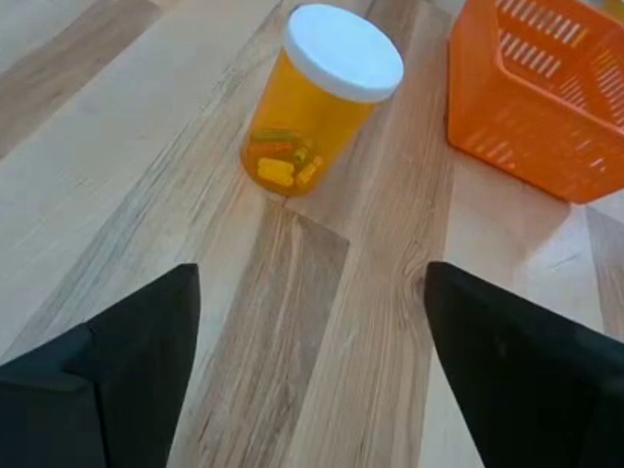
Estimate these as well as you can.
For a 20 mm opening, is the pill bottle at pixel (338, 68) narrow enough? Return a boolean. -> false
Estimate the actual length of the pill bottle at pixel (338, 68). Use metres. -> 0.076 m
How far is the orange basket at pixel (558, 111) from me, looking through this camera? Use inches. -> 9.2 in
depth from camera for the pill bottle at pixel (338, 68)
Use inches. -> 6.4 in
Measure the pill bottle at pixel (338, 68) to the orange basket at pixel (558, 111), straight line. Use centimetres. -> 13.5 cm
